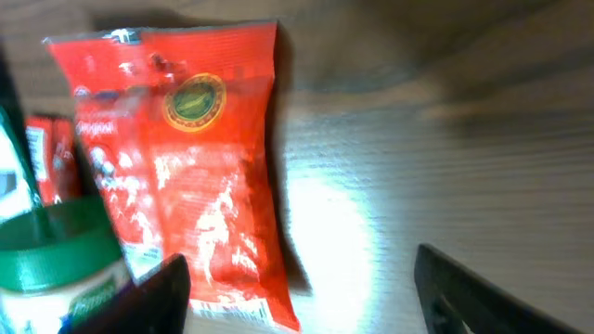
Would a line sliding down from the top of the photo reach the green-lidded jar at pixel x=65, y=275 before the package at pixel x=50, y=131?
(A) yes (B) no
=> B
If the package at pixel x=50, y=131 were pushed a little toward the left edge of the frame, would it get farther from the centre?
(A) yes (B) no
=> A
